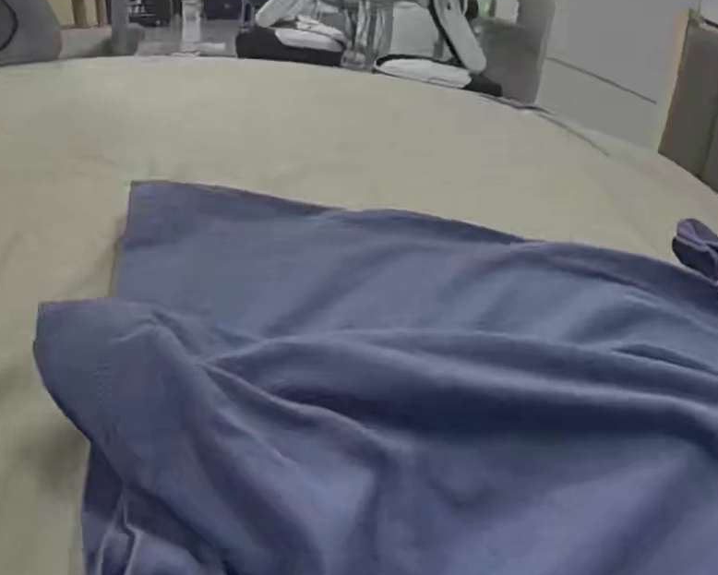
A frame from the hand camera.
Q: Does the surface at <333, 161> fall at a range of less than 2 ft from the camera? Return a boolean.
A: True
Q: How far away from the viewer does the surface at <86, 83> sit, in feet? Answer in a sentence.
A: In camera coordinates, the surface at <86, 83> has a depth of 2.1 ft.
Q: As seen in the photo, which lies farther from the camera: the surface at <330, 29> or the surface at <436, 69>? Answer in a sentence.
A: Checking the surface at <330, 29> against the surface at <436, 69>, the farther from the camera turns out to be the surface at <330, 29>.
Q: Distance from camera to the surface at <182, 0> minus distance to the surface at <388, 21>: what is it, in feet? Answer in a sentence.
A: Along the optical axis, the surface at <182, 0> is offset behind the surface at <388, 21> by 10.5 ft.
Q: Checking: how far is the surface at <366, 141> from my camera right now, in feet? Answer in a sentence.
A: The depth of the surface at <366, 141> is 1.7 ft.
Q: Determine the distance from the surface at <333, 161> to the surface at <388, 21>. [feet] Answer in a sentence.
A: Measured point to point, the surface at <333, 161> and the surface at <388, 21> are 12.4 ft apart.
